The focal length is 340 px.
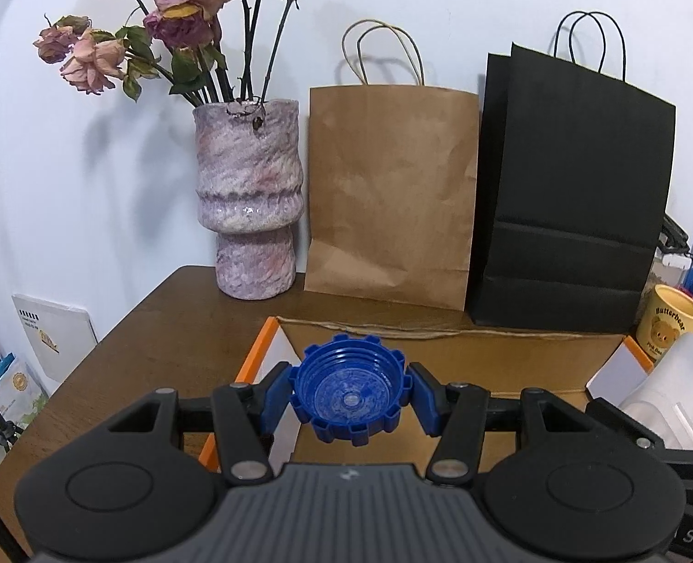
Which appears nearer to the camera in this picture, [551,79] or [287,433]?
[287,433]

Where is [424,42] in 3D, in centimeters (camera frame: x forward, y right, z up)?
(35.0, 9.7, 30.3)

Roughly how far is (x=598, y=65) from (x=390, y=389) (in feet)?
1.712

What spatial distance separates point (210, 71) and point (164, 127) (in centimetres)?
18.8

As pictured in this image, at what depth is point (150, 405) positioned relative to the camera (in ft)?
0.268

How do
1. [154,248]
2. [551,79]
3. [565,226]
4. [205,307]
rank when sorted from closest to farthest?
[551,79] → [565,226] → [205,307] → [154,248]

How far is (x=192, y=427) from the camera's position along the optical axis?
92mm

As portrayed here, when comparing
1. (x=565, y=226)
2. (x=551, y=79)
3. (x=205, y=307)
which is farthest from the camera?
(x=205, y=307)

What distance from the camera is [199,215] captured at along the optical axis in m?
0.374

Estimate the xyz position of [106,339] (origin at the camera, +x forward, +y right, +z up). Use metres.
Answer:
(0.326, -0.280, -0.066)

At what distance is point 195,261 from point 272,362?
370mm

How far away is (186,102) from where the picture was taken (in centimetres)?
42.0

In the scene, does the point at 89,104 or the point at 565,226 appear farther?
the point at 89,104

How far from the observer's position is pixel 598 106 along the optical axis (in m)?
0.264

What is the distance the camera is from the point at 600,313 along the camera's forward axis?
35.7cm

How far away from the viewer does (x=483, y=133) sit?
0.359m

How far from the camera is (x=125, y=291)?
58.8 cm

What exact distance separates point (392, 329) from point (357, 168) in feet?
0.691

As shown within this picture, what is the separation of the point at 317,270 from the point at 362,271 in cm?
5.8

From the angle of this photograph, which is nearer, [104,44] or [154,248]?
[104,44]

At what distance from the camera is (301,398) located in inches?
5.16

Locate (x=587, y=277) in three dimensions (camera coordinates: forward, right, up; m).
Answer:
(0.344, 0.292, 0.006)

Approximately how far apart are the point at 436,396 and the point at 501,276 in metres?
0.294
